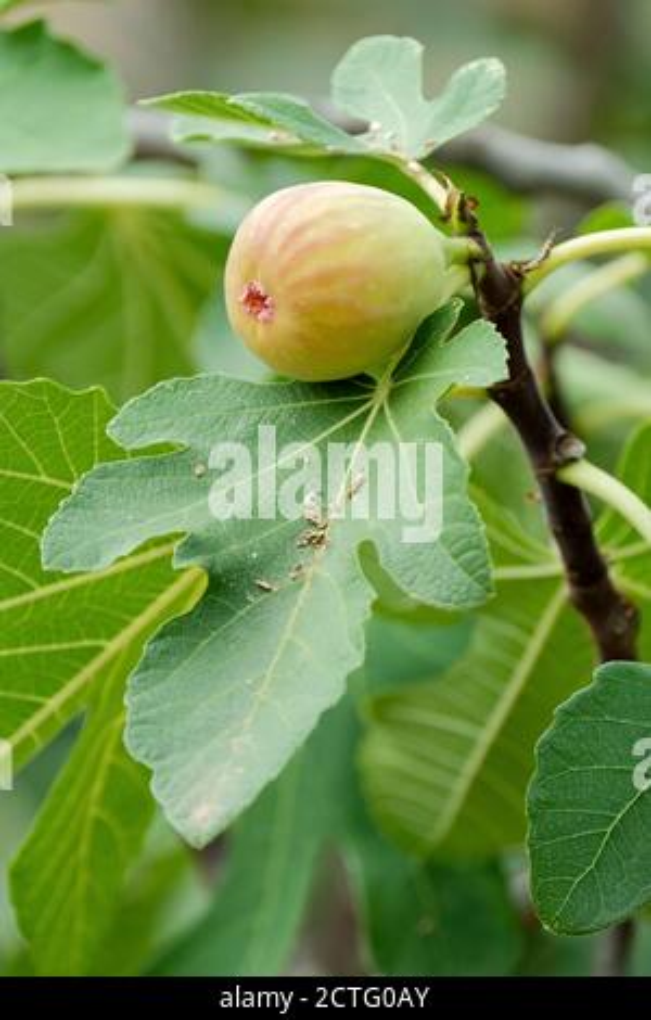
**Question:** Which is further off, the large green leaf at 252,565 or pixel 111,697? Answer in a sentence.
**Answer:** Depth comparison of the large green leaf at 252,565 and pixel 111,697: the farther is pixel 111,697.

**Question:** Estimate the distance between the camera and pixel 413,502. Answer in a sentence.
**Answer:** The distance from the camera to pixel 413,502 comes out to 584mm.

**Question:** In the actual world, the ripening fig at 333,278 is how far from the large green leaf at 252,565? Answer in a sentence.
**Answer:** Between the ripening fig at 333,278 and the large green leaf at 252,565, the distance is 66mm.

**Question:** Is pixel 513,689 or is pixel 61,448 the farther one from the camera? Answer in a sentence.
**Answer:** In terms of distance to the camera, between pixel 513,689 and pixel 61,448 the larger belongs to pixel 513,689.

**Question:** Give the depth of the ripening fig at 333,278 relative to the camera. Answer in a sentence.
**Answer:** Looking through the camera, the ripening fig at 333,278 is about 574mm away.

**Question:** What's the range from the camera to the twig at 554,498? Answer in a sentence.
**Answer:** The distance from the camera to the twig at 554,498 is 640mm.

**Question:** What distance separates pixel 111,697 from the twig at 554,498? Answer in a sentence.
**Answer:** A straight line from pixel 111,697 to the twig at 554,498 would be 131mm long.

